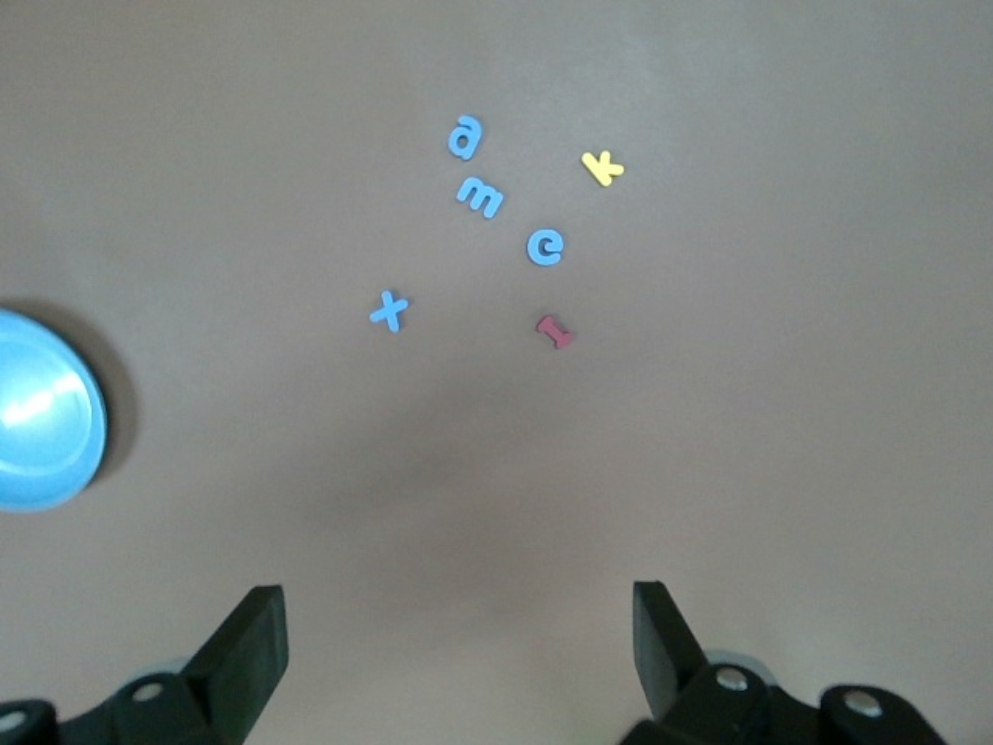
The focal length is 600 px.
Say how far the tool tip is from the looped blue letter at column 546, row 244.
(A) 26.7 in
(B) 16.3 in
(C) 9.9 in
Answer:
B
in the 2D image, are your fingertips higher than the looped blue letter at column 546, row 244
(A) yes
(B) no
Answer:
B
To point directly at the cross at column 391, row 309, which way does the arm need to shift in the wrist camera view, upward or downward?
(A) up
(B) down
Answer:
A
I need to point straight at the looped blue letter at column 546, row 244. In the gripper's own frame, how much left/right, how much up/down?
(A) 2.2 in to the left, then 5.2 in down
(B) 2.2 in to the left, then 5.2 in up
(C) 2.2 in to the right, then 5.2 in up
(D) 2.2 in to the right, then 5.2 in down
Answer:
C
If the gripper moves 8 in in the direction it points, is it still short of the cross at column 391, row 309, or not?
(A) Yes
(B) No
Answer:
A
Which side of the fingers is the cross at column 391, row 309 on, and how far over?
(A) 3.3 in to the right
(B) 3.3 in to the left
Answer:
B
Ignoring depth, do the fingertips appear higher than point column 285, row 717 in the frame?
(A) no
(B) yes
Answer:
B
